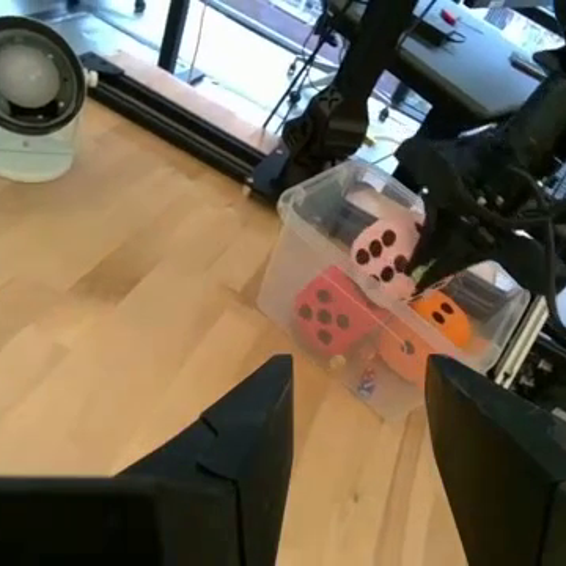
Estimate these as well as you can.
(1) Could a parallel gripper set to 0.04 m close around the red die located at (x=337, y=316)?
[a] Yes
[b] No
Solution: b
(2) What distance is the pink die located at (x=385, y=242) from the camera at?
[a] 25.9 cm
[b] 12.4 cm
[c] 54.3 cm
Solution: c
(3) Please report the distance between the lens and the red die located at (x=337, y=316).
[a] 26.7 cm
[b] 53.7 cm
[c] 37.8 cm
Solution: b
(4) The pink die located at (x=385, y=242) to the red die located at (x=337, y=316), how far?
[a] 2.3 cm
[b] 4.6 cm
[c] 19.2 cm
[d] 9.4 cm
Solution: d
